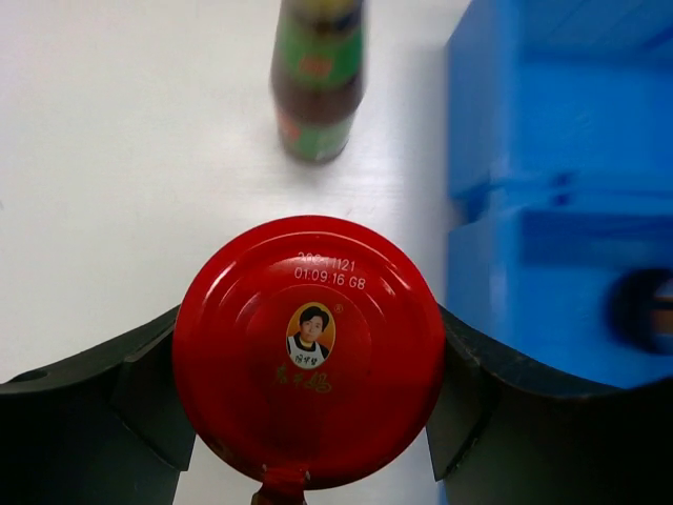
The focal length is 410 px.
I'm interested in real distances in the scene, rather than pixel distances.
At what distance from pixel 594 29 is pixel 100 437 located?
38.6 centimetres

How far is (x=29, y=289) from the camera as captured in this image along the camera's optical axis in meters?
0.301

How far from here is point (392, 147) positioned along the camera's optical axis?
321 millimetres

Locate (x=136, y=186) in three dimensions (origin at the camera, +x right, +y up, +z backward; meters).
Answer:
(-0.144, 0.052, -0.308)

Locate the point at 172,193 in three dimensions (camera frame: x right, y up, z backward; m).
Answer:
(-0.117, 0.048, -0.309)

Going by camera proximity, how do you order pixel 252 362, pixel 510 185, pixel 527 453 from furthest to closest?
pixel 510 185 → pixel 252 362 → pixel 527 453

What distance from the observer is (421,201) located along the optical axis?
0.321 meters

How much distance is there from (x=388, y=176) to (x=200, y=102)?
154 millimetres

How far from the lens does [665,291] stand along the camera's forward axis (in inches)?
11.31

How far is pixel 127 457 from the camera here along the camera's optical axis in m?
0.084

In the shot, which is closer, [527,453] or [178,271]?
[527,453]

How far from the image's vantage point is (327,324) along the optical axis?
9.6 cm

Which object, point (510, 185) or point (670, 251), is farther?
point (670, 251)

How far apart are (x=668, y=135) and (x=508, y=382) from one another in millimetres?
380

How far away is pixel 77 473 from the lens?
69mm

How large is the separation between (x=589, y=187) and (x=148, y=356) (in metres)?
0.221

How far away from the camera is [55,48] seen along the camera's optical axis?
30.8 centimetres
